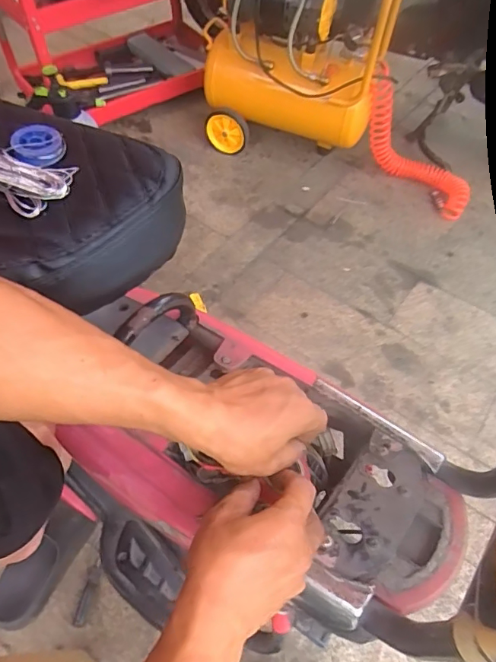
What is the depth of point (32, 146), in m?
0.371
